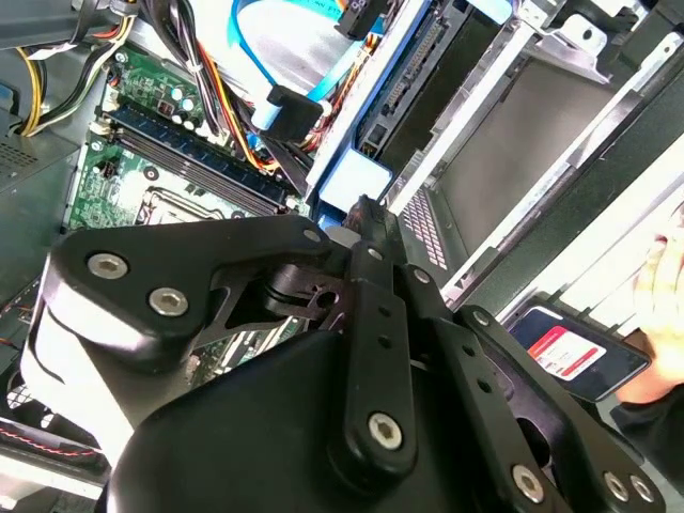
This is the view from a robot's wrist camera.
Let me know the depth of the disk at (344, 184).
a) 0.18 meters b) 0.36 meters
a) 0.18 meters
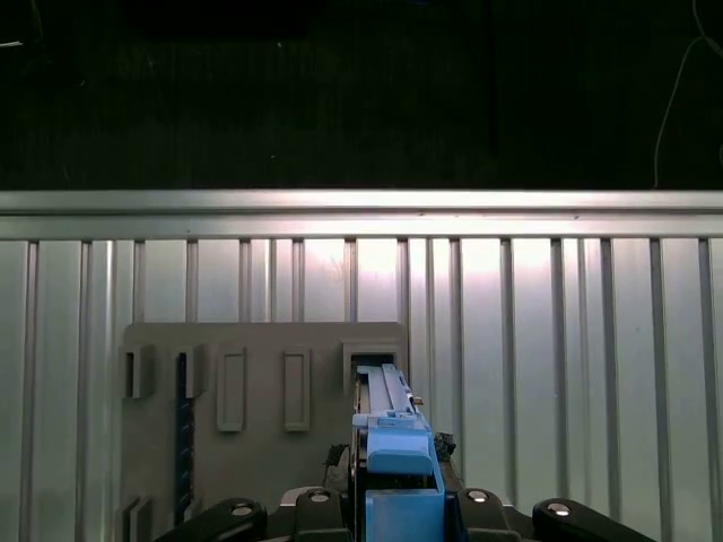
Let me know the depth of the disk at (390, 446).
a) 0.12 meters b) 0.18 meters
a) 0.12 meters
